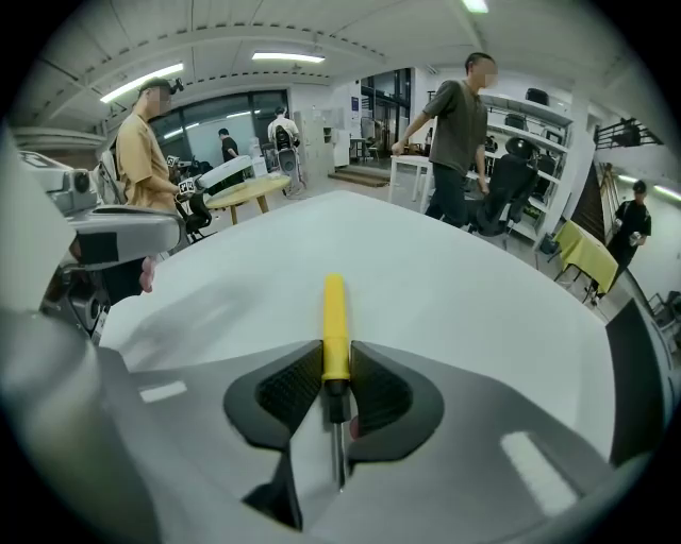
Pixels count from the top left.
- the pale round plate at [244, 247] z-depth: not in this picture
- the surface at [289, 228] depth estimate: 27.1 cm
- table in frame: true
- camera range to the surface at [225, 327]: 14.2 cm
